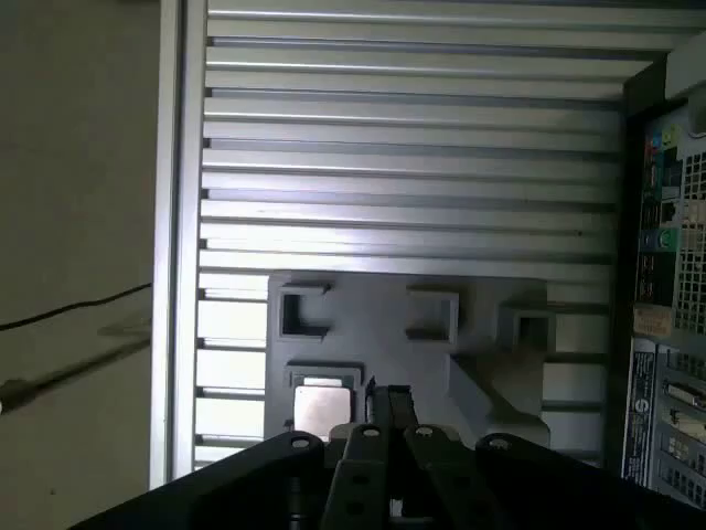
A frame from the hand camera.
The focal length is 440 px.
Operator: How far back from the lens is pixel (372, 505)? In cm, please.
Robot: About 7.9 centimetres.
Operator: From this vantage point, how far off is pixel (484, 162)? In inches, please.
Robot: Pixel (484, 162) sits about 13.4 inches away.
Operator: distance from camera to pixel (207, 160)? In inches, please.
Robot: Depth: 13.5 inches.
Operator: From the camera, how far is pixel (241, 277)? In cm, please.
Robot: That's 34.6 centimetres.
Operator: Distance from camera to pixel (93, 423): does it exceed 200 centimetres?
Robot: nope
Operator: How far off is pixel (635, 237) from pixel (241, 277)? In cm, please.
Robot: Around 30.1 centimetres, point to point.
